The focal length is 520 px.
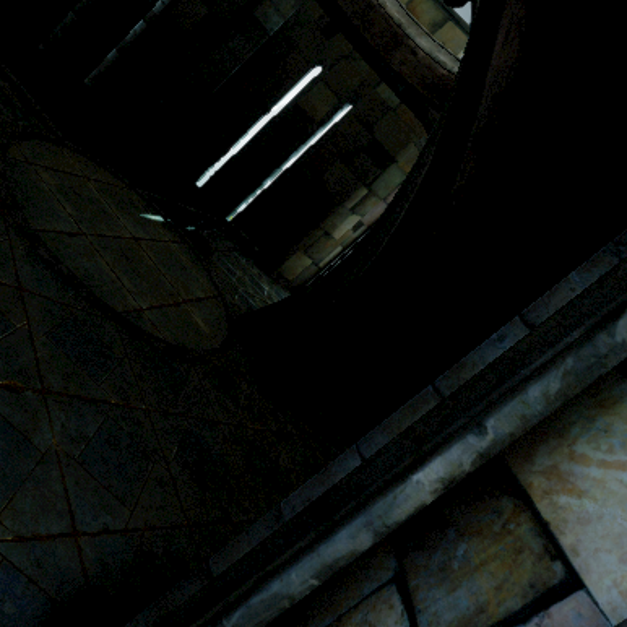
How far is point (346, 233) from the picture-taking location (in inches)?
414

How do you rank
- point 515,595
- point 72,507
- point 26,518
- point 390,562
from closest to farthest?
point 515,595
point 390,562
point 26,518
point 72,507

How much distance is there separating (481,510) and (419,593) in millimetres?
288

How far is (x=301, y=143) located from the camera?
978 cm

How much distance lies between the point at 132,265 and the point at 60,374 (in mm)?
2283

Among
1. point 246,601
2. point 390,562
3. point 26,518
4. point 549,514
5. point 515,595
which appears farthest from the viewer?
point 26,518

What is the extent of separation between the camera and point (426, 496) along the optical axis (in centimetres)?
175

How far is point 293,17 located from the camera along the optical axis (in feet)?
29.3

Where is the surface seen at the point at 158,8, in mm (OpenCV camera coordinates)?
(-2705, -5310, 8299)

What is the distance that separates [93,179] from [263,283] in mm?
4060

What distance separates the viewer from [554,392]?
1645 mm

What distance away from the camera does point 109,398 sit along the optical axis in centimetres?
384

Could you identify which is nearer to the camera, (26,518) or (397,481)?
(397,481)

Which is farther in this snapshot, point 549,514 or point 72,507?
point 72,507

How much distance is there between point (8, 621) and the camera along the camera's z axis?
2.33 meters

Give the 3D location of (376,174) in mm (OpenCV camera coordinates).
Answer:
(1163, -2707, 9743)

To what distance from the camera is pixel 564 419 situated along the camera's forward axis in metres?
1.65

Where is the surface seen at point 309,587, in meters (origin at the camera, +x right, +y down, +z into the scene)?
(-0.02, 0.89, 1.86)

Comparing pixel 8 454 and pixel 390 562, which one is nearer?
pixel 390 562

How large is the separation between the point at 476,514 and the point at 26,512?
2268 mm

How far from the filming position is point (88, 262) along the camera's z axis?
16.0 feet

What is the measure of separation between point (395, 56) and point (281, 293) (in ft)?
16.6

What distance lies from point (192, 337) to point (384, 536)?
4191 mm
